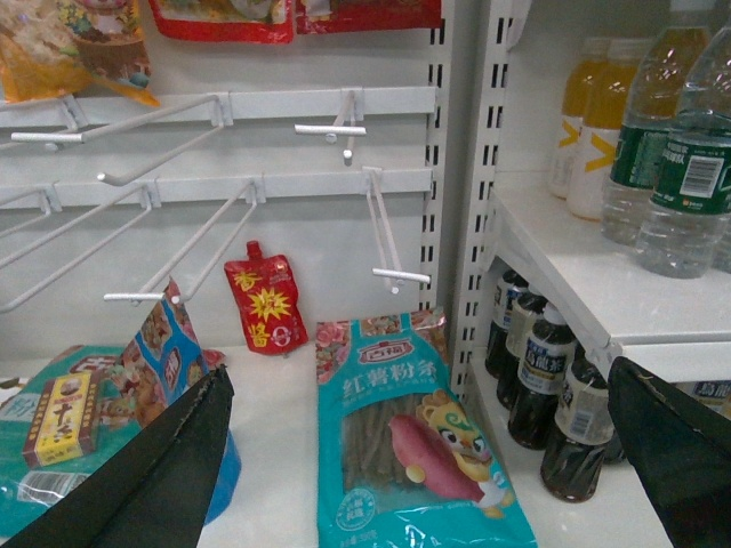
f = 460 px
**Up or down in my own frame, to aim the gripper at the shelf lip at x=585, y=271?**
down

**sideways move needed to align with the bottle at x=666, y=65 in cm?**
24.1 cm to the right

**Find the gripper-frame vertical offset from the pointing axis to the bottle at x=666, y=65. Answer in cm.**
3.6 cm up

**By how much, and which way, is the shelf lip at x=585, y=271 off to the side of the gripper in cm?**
18.3 cm to the right

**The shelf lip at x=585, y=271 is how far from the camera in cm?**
roughly 41.5 cm

